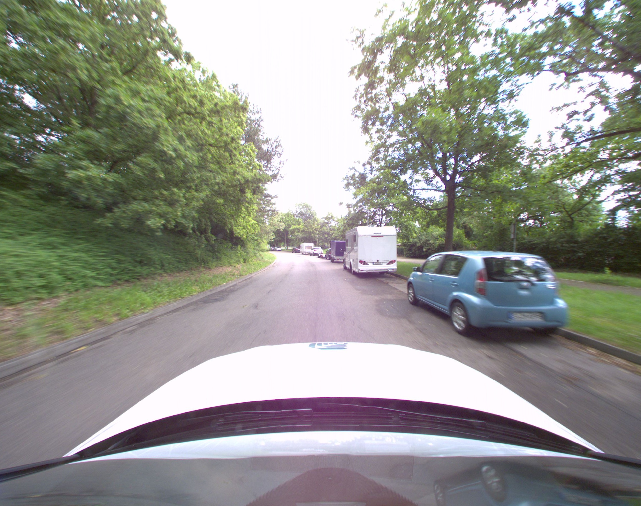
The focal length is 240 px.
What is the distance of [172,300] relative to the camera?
6.87m

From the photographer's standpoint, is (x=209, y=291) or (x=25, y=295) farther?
(x=209, y=291)

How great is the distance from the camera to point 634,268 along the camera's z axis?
14489 millimetres

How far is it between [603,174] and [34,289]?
2902 cm

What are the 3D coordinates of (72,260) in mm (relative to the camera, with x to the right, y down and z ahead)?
(-6114, 217, 5810)

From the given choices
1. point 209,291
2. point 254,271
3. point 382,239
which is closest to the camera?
point 209,291

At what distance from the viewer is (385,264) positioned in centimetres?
1293

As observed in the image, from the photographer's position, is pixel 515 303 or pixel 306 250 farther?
pixel 306 250

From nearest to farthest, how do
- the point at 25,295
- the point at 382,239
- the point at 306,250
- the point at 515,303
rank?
the point at 515,303, the point at 25,295, the point at 382,239, the point at 306,250

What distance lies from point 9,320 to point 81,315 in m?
0.92

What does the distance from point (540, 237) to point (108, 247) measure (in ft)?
85.6

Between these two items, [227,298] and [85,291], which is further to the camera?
[227,298]

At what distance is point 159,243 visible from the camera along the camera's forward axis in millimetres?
9485

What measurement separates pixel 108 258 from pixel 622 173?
2469 centimetres

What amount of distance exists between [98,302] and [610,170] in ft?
91.1

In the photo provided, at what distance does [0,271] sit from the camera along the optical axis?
4.43 metres

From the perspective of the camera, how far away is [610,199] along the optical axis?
15.1 meters

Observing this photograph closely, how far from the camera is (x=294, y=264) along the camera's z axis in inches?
920

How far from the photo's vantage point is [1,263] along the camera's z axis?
14.8ft

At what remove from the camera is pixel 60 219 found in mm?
7556

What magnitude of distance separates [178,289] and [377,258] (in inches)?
361

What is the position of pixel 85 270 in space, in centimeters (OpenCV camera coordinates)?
(-588, 47, 588)

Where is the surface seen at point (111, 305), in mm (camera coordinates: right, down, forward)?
(-4869, 1203, 5466)
